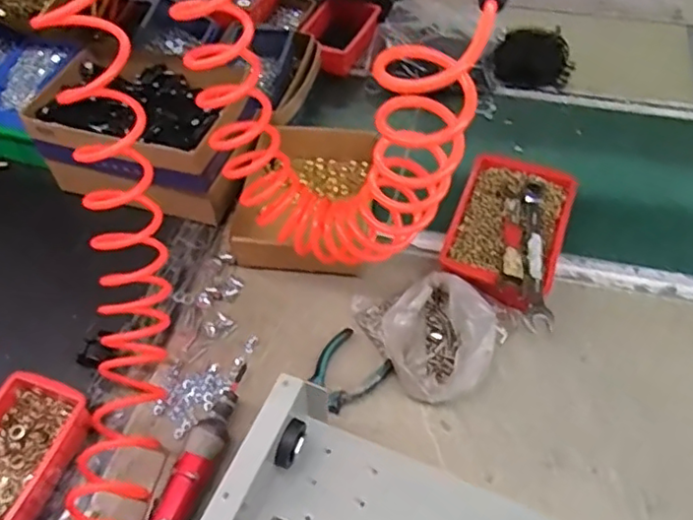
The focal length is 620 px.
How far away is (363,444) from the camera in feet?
2.12

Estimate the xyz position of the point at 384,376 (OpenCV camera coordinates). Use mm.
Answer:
(43, 133, 704)

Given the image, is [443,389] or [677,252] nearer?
[443,389]

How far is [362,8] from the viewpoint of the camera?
1.06m

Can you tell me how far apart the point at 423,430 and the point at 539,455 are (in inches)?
4.95

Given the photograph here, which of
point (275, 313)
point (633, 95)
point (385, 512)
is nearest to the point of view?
point (385, 512)

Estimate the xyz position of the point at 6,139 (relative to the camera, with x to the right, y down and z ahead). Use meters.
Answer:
(-0.509, -0.180, 0.908)

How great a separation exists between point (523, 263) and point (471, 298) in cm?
7.8

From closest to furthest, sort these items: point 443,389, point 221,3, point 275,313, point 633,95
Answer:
1. point 221,3
2. point 443,389
3. point 275,313
4. point 633,95

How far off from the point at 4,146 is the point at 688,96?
1.08m

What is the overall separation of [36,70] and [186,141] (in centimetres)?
28.9

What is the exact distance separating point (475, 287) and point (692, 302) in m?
0.27

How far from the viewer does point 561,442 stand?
678mm

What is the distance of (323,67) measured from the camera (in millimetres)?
1008

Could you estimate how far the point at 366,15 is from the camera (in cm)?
105.5

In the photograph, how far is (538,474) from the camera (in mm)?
654

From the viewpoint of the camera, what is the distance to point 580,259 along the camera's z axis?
2.660 ft

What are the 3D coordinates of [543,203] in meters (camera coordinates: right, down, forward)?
(0.248, -0.071, 0.783)

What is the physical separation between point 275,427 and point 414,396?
187mm

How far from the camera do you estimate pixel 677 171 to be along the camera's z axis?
0.91 metres

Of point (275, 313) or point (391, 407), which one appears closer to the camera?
point (391, 407)

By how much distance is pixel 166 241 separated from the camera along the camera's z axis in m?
0.84

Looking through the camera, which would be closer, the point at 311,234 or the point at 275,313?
the point at 311,234
